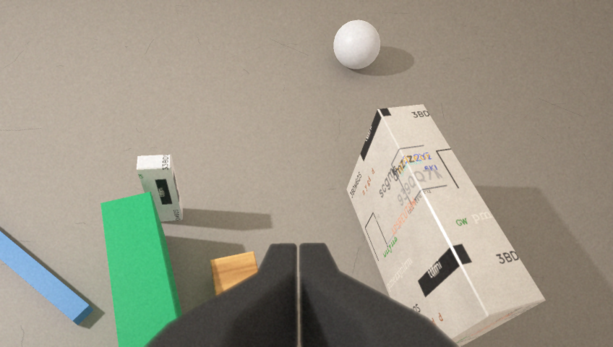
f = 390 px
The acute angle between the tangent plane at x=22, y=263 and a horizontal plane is 0 deg.
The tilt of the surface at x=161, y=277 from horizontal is 0 deg.
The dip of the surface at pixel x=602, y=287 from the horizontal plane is 0 deg.
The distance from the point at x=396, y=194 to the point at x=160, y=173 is 171 mm.
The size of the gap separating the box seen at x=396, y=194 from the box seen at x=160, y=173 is 152 mm.
